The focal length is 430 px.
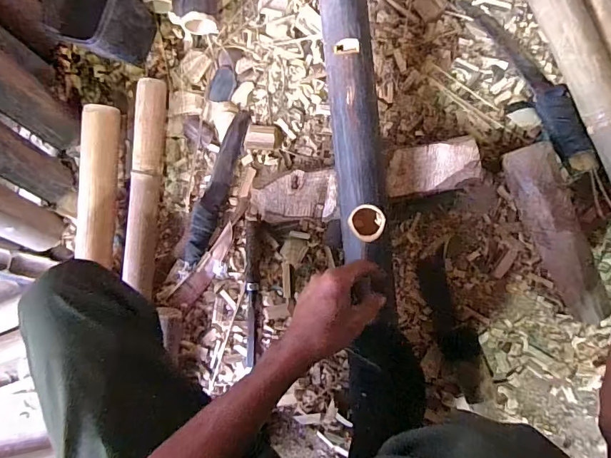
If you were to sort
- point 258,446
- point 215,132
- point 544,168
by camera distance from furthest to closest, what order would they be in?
point 215,132, point 544,168, point 258,446

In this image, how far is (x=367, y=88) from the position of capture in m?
0.566

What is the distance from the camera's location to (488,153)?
63.5cm

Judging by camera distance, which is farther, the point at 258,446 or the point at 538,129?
the point at 538,129

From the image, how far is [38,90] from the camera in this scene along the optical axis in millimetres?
653

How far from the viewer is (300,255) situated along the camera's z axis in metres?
0.674

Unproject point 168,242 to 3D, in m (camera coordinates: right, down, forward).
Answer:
(-0.231, 0.022, 0.719)

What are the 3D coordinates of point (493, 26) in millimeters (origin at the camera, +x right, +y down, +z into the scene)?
(276, -297, 627)

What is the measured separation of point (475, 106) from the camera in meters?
0.637

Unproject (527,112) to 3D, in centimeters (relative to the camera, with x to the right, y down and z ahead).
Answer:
(32.2, -16.9, 62.0)

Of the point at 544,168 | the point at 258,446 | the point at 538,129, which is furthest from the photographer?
the point at 538,129

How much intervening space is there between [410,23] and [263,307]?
493mm

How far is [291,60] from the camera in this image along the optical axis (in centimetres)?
67.4

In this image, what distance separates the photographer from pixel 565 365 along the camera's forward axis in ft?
1.995

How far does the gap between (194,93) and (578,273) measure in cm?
62.4

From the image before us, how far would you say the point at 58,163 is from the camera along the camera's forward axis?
724 mm

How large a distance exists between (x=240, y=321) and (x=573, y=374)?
49.5 centimetres

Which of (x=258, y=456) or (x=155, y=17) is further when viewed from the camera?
(x=155, y=17)

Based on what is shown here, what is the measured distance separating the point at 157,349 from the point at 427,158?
17.38 inches

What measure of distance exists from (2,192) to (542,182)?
30.47 inches

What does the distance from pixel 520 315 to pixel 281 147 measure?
0.442 m

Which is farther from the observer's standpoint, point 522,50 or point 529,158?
point 522,50

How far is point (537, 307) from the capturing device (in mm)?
624
